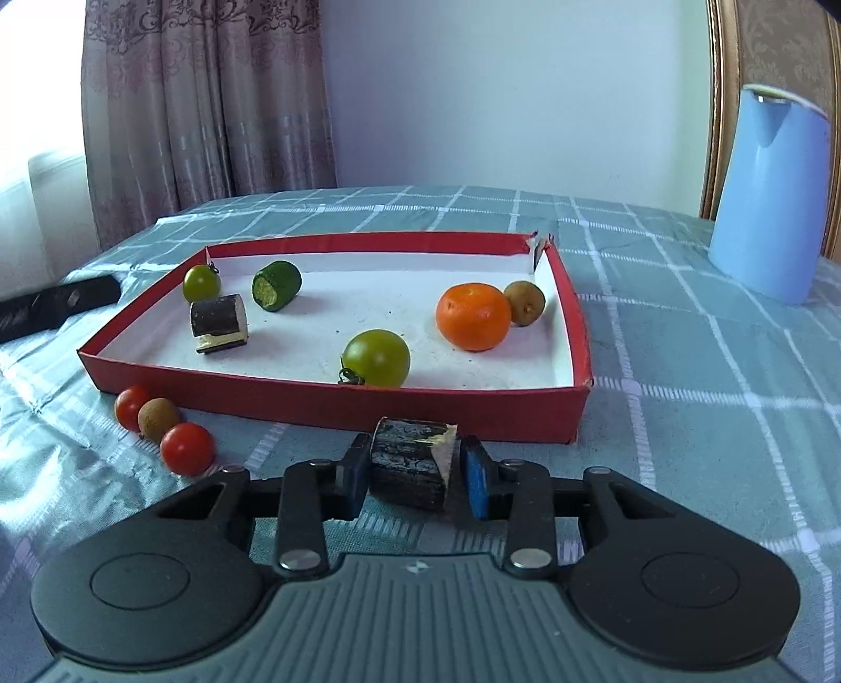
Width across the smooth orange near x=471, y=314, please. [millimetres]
44 millimetres
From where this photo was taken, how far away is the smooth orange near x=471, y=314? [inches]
8.6 inches
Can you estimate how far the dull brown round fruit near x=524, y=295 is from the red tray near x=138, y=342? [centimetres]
29.4 centimetres
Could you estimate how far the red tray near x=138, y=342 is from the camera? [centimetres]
25.8 centimetres
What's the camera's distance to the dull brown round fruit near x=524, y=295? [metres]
0.241 metres
